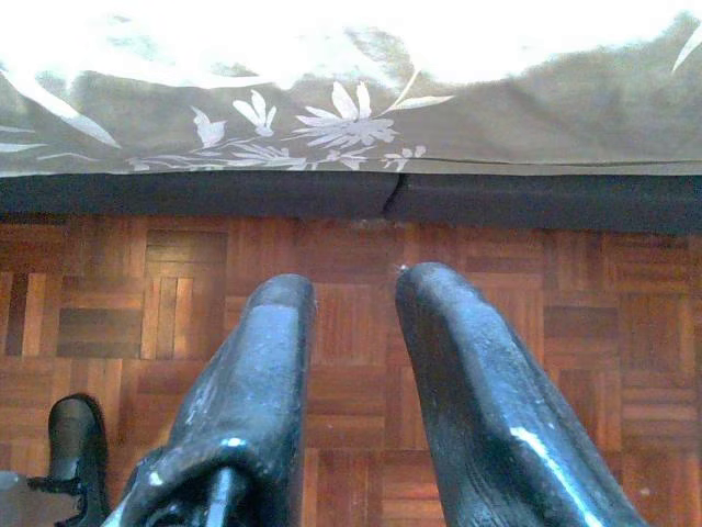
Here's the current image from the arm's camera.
what is distance of the wooden parquet floor near <165, 286> to the camera
Report lengths in inches.
Roughly 27.8 inches.

Is it the case that the surface at <658, 501> is closer to the camera than the surface at <325, 135>? Answer yes or no.
No.

Where along the depth axis is the surface at <325, 359>, counting from the camera? Report lengths in inches.
Roughly 28.2 inches.

From this vantage point, how far off is the surface at <97, 225>? Report lengths in inches.
Roughly 27.8 inches.

I need the actual distance from the surface at <97, 225> to the wooden parquet floor near <165, 286>, not the on-screen one. Report lengths in inches.
Roughly 5.8 inches.

